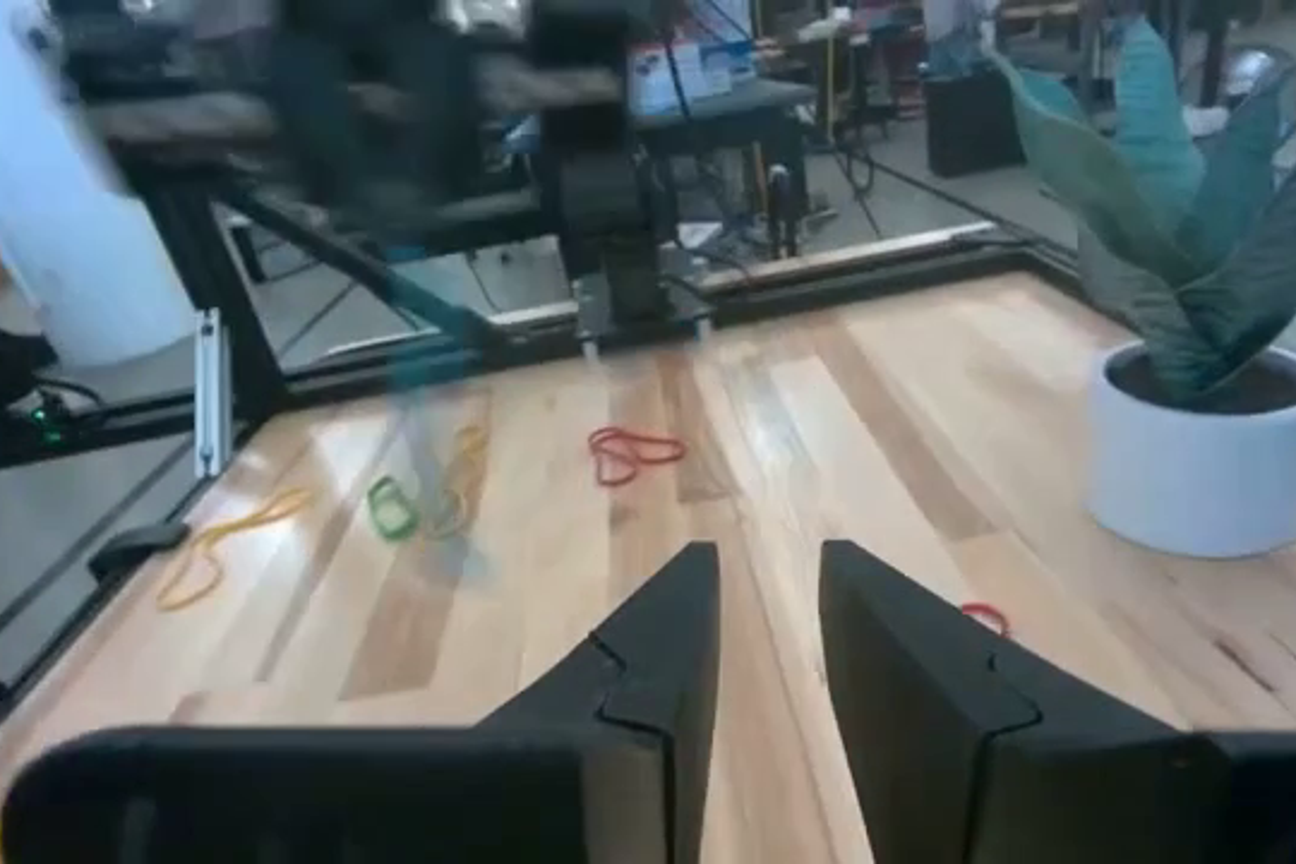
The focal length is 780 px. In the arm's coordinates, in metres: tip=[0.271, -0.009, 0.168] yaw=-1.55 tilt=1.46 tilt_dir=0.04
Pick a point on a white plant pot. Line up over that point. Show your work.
White plant pot: at (1198, 476)
Going straight down, the gripper lands: below the picture
Error right in the picture ≈ 0.199 m
Error up in the picture ≈ 0.215 m
Picture right, in the arm's axes = (cos(yaw), sin(yaw)) = (cos(-1.55), sin(-1.55)) = (0.021, -1.000)
Picture up, in the arm's axes = (-sin(yaw), cos(yaw)) = (1.000, 0.021)
Move = error right × picture right + error up × picture up = 0.199 × (0.021, -1.000) + 0.215 × (1.000, 0.021) = (0.219, -0.194) m
New position = tip + move = (0.271, -0.009) + (0.219, -0.194) = (0.490, -0.203) m
Distance to move = √(0.219² + (-0.194)²) = 0.293 m
Lined up before the move (within 0.02 m)? 0.293 ≥ 0.02, so no
